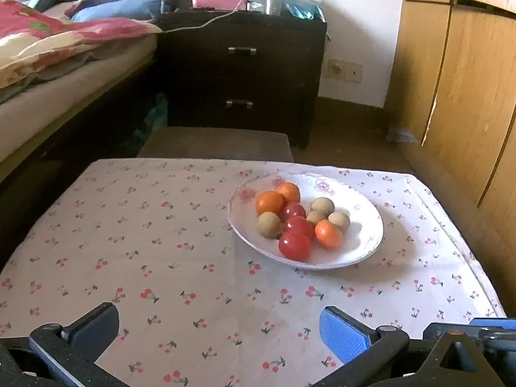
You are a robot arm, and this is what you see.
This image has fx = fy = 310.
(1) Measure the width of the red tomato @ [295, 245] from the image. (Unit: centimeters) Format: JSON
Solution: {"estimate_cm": 3.5}
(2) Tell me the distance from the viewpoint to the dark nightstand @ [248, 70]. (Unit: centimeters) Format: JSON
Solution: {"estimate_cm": 97.3}
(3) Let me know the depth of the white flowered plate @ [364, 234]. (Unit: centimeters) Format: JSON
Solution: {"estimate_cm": 34.5}
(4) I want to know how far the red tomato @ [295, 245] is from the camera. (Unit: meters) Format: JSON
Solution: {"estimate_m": 0.313}
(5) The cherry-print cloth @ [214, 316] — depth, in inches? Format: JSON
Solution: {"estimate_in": 11.0}
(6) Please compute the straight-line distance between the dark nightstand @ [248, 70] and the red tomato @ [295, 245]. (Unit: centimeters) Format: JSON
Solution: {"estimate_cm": 88.2}
